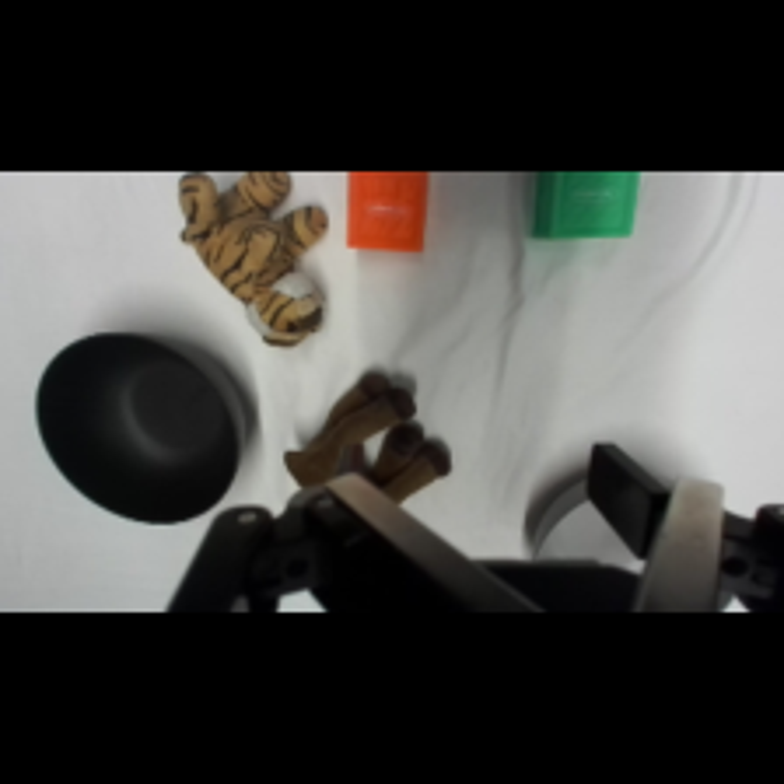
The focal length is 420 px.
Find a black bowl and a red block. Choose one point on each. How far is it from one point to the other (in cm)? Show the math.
Black bowl: pixel (141, 425), depth ≈ 42.1 cm
Red block: pixel (386, 211), depth ≈ 29.4 cm
Offset across the image ≈ 29.2 cm
Depth offset = 42.1 - 29.4 = 12.7 cm
Distance = sqrt(offset across the image^2 + depth offset^2) = sqrt(29.2^2 + 12.7^2) = 31.8 cm
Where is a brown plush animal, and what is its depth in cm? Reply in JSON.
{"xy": [348, 439], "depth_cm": 37.3}
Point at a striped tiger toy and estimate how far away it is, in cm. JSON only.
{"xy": [250, 246], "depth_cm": 30.9}
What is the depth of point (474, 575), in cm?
7.4
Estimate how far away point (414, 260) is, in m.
0.352
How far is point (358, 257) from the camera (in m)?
0.354
